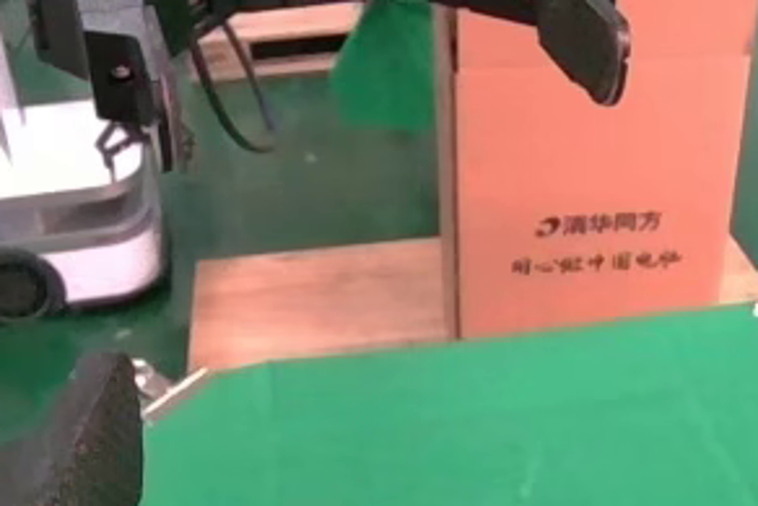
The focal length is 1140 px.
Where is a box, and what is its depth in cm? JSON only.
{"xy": [585, 185], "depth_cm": 149.8}
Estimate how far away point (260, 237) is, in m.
2.296
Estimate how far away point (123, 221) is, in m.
2.095
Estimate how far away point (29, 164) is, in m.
2.065
